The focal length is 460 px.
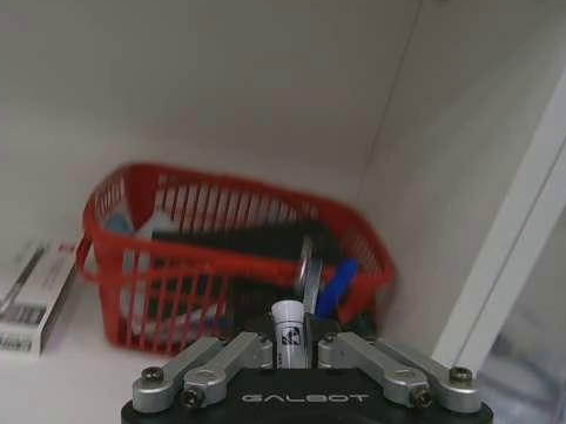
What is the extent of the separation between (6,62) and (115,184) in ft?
0.531

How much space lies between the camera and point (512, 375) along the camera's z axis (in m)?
0.412

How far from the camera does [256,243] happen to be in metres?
0.447

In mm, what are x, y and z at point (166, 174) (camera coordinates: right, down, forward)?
(-120, -39, 470)

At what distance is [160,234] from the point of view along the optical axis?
17.93 inches

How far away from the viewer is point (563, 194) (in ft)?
0.875

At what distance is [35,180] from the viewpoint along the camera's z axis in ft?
1.555

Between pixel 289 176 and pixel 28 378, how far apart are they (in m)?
0.305

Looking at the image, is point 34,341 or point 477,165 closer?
point 477,165

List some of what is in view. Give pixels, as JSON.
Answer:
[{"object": "red basket", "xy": [214, 246]}]

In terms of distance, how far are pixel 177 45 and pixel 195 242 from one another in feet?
0.618

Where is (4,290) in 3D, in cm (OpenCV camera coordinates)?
(-23.2, 6.6, 37.1)

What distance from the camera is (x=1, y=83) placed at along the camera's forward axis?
434mm

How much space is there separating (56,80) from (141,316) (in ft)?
0.823

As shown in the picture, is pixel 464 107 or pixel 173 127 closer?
pixel 464 107

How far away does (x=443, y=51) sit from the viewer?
0.380 meters

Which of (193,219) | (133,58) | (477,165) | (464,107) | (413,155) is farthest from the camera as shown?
(193,219)

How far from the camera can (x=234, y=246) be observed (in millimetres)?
439
